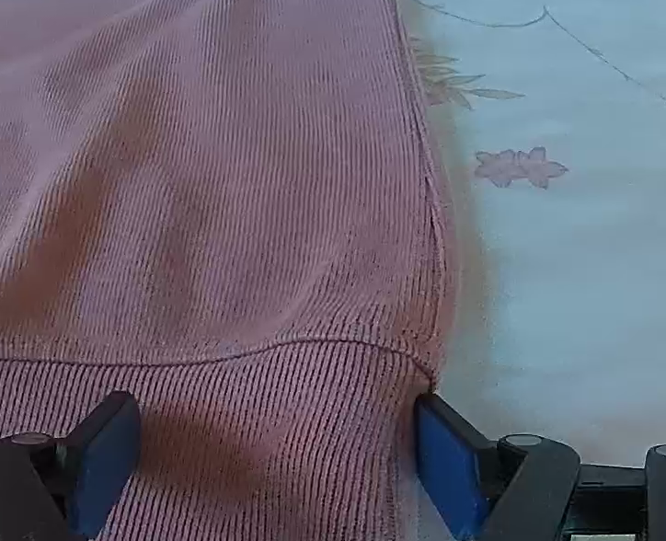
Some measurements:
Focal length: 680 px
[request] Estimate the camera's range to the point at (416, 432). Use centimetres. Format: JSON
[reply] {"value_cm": 13.7}
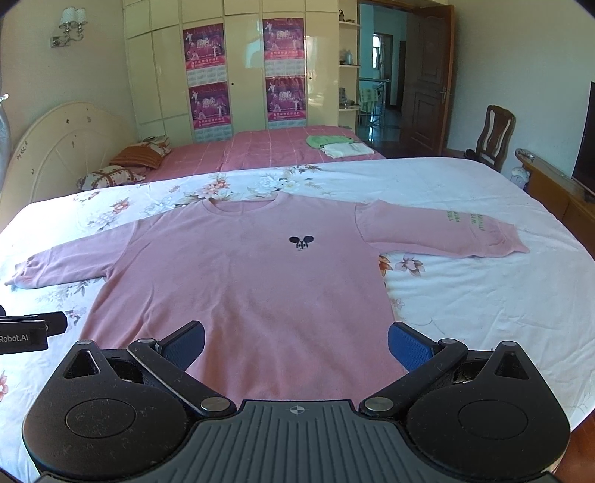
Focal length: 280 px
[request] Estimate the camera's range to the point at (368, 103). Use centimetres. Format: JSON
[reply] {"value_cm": 403.6}
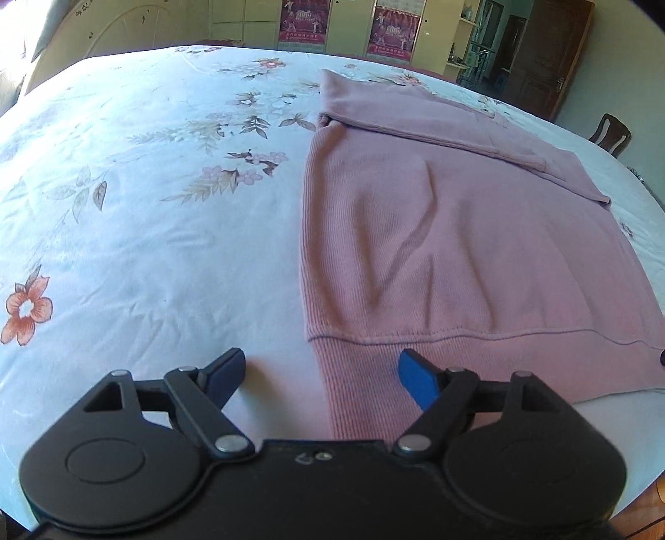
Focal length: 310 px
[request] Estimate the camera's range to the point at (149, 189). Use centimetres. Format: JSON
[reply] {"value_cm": 21.9}
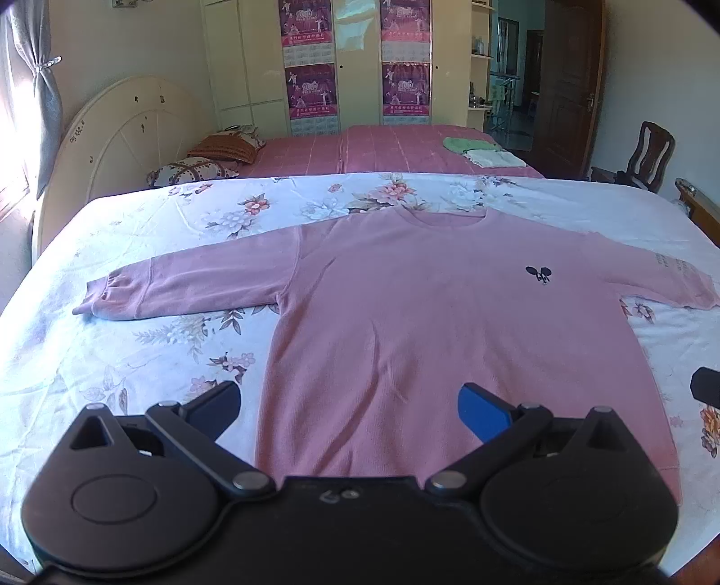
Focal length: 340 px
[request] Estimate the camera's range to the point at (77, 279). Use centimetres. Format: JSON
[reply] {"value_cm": 48.2}
